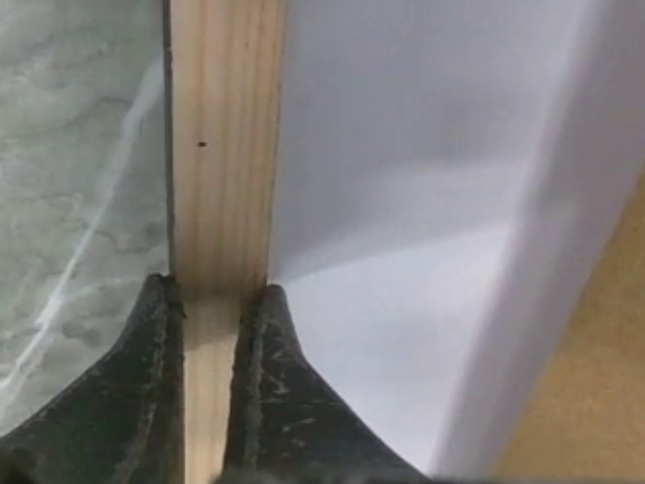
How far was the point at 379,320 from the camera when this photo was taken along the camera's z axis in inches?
6.97

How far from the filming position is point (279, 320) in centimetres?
12.2

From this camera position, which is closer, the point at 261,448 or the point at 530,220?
the point at 261,448

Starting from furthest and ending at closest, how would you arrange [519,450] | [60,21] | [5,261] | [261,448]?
[519,450], [5,261], [60,21], [261,448]

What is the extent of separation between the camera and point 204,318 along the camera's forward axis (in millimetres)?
122

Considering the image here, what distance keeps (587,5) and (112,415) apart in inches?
3.77

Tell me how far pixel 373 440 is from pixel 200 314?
0.05 metres

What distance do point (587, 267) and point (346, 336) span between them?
49 mm

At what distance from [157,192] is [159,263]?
0.055 feet

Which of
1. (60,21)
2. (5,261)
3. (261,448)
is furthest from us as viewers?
(5,261)

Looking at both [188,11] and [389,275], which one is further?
[389,275]

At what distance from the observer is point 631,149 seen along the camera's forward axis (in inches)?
6.21

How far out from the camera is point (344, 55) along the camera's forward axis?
0.14 metres

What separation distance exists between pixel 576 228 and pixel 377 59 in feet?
0.18

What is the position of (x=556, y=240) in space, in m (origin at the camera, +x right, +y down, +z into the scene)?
(0.044, 0.000, 0.169)

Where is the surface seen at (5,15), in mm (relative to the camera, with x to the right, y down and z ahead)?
(-47, -33, 124)

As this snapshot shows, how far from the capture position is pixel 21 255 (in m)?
0.15

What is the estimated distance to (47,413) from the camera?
0.289ft

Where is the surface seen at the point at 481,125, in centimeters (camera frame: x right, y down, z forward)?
(2.6, -2.0, 14.9)

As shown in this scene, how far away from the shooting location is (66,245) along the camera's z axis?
15.5 centimetres

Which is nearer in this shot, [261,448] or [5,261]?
[261,448]

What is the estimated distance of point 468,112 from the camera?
0.15m
